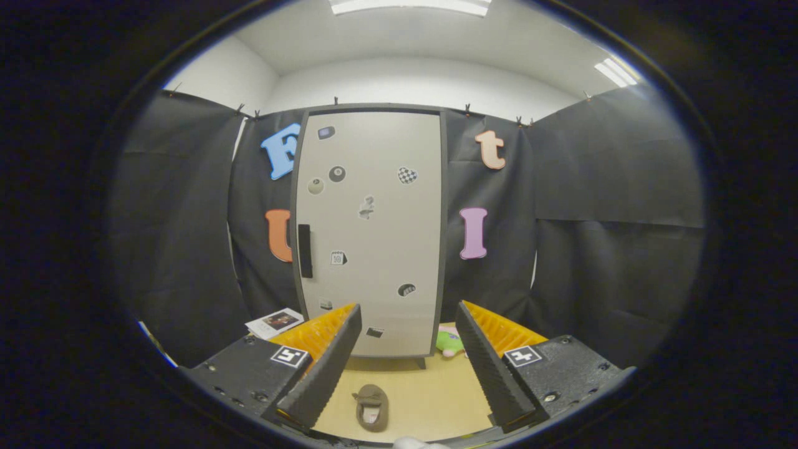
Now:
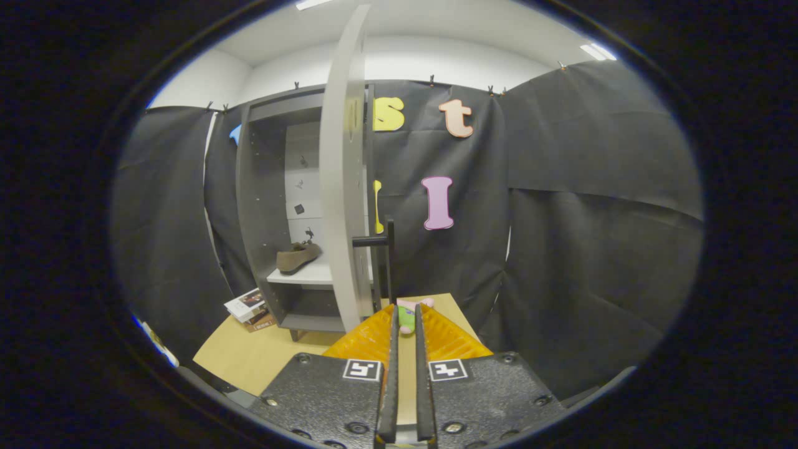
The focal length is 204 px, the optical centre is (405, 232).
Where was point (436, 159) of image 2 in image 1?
[472, 190]
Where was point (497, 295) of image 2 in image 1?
[521, 321]
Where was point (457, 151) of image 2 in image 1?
[491, 182]
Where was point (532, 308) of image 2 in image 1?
[555, 332]
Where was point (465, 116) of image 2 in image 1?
[498, 147]
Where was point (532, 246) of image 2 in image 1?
[557, 273]
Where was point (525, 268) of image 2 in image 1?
[549, 294]
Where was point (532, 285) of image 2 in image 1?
[555, 310]
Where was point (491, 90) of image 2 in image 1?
[519, 121]
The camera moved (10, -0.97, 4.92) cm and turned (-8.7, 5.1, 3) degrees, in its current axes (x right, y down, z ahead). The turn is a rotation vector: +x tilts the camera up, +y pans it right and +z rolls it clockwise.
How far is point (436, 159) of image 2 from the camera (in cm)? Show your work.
Same point in image 1: (472, 190)
Lens distortion: too large to triangulate
Depth by eye ≈ 101.9 cm
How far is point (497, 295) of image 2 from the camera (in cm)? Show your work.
Same point in image 1: (521, 321)
Lens distortion: too large to triangulate
Depth by eye ≈ 123.6 cm
